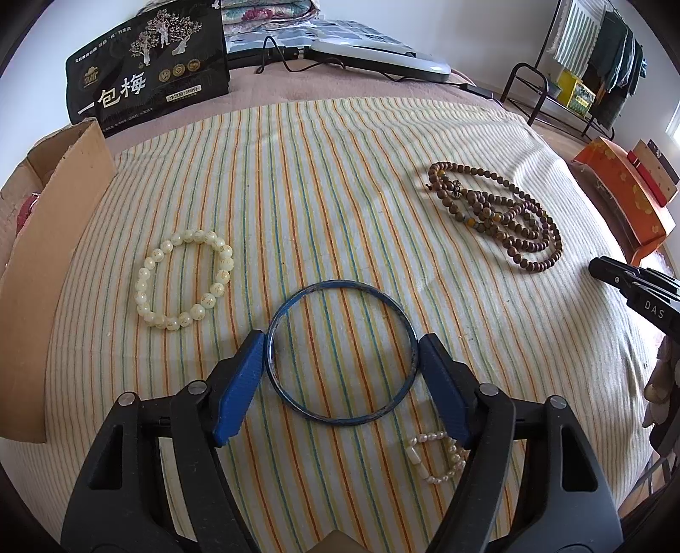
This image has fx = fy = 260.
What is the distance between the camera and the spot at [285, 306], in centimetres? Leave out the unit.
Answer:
12.2
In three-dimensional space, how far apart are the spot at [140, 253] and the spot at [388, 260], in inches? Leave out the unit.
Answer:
6.0
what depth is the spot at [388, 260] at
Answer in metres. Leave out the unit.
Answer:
0.142
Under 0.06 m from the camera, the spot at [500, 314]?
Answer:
No
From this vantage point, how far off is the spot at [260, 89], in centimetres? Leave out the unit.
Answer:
26.1
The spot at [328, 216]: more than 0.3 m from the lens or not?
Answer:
No
